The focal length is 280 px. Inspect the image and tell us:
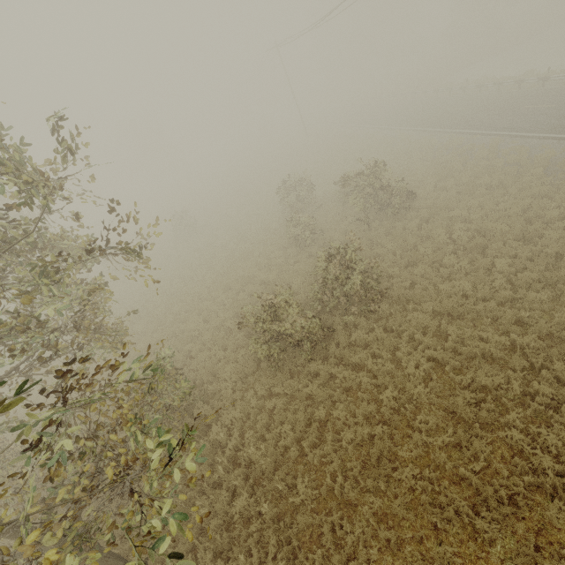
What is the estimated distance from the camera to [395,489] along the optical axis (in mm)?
6844

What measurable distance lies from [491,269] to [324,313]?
6761 millimetres

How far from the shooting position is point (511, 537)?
5.73 metres

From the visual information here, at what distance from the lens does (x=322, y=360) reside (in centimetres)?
1091

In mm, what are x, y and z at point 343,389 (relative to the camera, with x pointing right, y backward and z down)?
(2092, -9633, 3657)

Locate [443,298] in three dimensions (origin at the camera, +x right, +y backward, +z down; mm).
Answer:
(6140, -10766, 622)

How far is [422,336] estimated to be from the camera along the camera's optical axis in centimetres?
957

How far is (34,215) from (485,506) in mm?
28964

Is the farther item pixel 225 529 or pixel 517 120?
pixel 517 120

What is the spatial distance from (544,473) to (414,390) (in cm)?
299

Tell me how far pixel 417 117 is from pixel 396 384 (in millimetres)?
29741

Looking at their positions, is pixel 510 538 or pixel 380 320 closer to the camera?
pixel 510 538

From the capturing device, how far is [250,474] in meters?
8.56

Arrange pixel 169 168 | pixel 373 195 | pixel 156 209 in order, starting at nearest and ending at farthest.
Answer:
1. pixel 373 195
2. pixel 156 209
3. pixel 169 168

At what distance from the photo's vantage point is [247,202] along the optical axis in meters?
30.0

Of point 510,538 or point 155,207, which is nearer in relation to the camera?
point 510,538

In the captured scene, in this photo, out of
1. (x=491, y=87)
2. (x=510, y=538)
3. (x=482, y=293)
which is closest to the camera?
(x=510, y=538)

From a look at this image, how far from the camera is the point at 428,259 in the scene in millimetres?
12086

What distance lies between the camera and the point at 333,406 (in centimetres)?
933

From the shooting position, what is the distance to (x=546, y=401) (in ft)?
23.0
